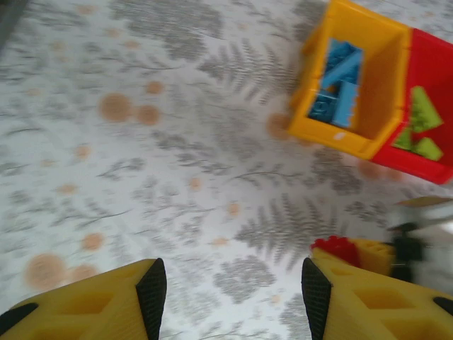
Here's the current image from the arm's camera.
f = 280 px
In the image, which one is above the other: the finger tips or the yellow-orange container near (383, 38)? The yellow-orange container near (383, 38).
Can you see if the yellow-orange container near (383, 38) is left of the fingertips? nope
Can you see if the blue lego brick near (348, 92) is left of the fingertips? nope
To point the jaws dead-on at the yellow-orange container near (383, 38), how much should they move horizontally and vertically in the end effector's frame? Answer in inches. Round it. Right: 8 in; up: 3 in.
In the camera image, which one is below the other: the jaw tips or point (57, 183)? The jaw tips.
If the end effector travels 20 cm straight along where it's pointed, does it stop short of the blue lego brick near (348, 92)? yep
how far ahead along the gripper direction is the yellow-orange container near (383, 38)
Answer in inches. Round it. Roughly 14 in.
